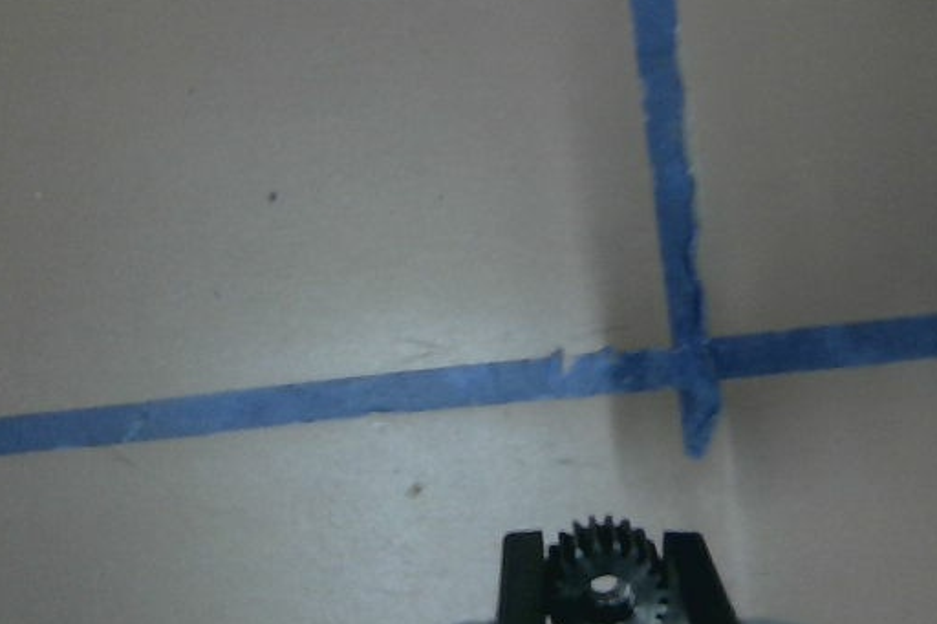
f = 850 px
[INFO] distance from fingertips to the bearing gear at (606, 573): 1.5cm.
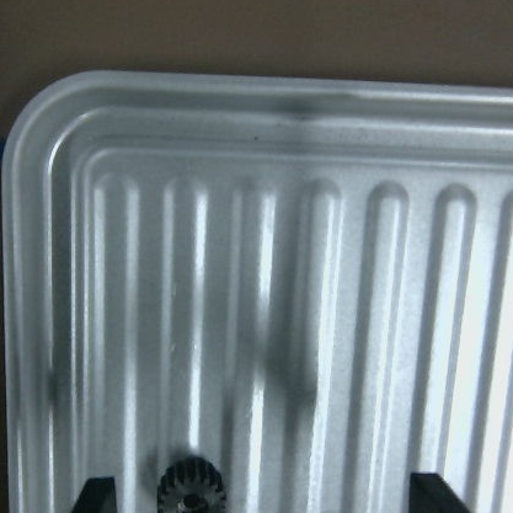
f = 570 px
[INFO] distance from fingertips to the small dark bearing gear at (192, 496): 2.9cm.
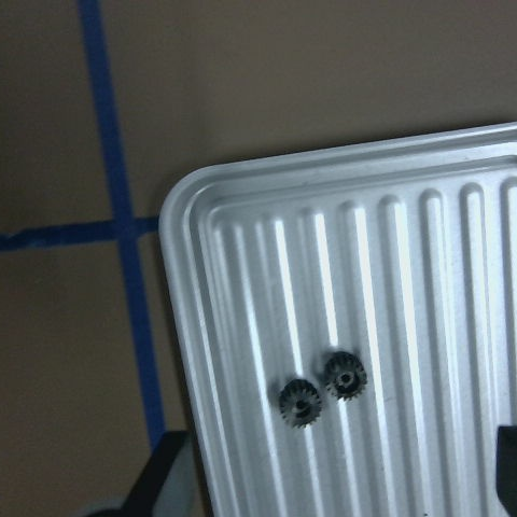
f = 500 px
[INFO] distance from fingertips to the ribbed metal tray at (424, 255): 12.4cm.
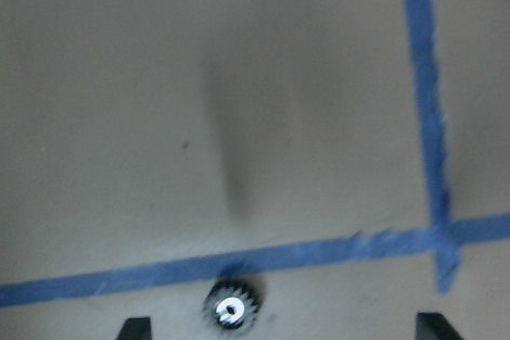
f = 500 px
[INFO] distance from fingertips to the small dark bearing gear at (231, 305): 5.2cm.
